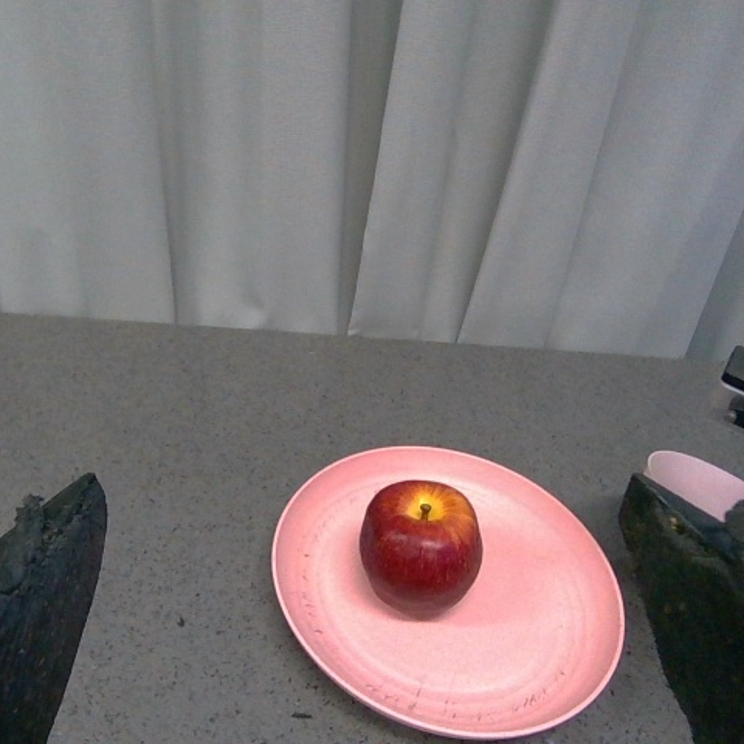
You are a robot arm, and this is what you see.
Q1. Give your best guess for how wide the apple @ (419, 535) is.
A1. 7 centimetres.

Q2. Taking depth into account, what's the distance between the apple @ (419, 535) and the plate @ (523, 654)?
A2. 10 centimetres.

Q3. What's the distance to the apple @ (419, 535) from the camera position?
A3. 36 centimetres.

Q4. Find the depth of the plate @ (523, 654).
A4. 38 centimetres.

